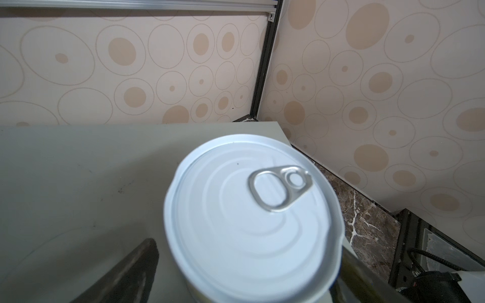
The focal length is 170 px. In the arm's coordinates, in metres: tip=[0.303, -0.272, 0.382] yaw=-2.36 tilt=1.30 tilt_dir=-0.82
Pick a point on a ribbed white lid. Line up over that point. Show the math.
Ribbed white lid: pixel (249, 217)
Going straight down, the gripper lands at: (239, 249)
Gap right in the picture ≈ 0.000 m
Gap up in the picture ≈ 0.001 m
Picture right, in the arm's axes = (cos(yaw), sin(yaw)) = (cos(-2.36), sin(-2.36)) = (-0.710, -0.704)
Picture up, in the arm's axes = (-sin(yaw), cos(yaw)) = (0.704, -0.710)
Move = gap right × picture right + gap up × picture up = 0.000 × (-0.710, -0.704) + 0.001 × (0.704, -0.710) = (0.001, -0.001) m
Goal = tip + move = (0.303, -0.272) + (0.001, -0.001) = (0.304, -0.273) m
Distance to move = √(0.001² + (-0.001)²) = 0.001 m
Lined up before the move (within 0.02 m)? 0.001 < 0.02, so yes
